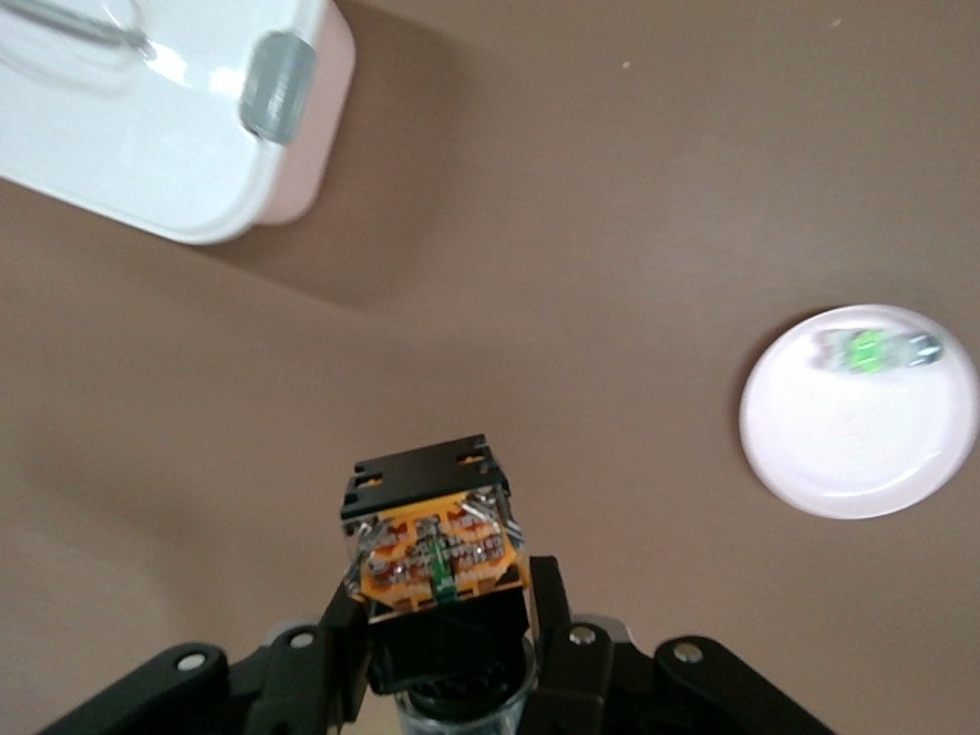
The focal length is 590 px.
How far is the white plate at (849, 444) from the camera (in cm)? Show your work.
Real span: about 18.3 cm
Edge pixels: (860, 305), (860, 516)
Span in pixels = 516 - 305 = 211 px
Depth = focal length * real span / span in pixels = 590 * 18.3 / 211 = 51.2 cm
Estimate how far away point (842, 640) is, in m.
0.54
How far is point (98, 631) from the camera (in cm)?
63.9
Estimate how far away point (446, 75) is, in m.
0.52
